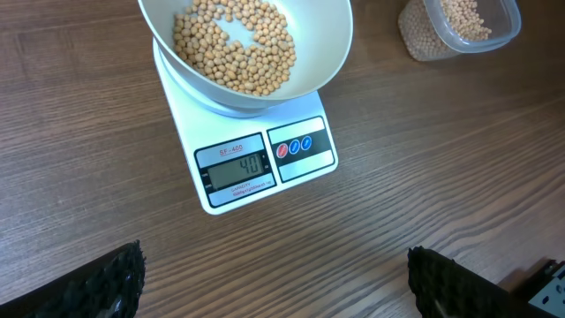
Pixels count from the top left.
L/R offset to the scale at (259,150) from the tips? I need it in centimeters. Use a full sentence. The side offset from the fingertips to the scale at (259,150) works out to 2.3 centimeters left.
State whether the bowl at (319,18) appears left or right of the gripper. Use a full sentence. With the gripper as reference, the bowl at (319,18) sits to the right.
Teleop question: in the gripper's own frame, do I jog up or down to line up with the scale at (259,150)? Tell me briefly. It's down.
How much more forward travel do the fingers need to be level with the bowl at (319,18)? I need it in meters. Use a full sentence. The remaining forward travel before the fingers are even with the bowl at (319,18) is 0.230 meters.
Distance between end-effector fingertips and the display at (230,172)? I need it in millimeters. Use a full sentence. Measured from the fingertips, the display at (230,172) is 181 millimeters away.
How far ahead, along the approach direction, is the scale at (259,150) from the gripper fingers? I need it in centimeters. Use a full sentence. The fingertips would draw level with the scale at (259,150) after a forward move of 18.4 centimeters.
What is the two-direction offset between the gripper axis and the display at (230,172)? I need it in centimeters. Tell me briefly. Shift 4.9 centimeters left and 5.7 centimeters down.
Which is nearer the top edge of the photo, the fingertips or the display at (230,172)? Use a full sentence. The display at (230,172) is nearer the top of the photo than the fingertips.
